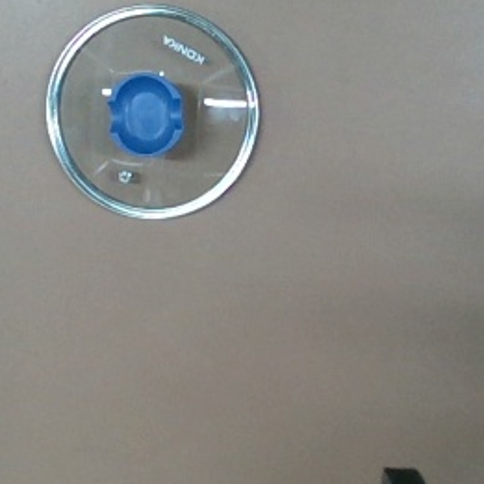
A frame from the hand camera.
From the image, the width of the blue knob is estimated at 5.2 centimeters.
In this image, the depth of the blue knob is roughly 53.6 centimeters.
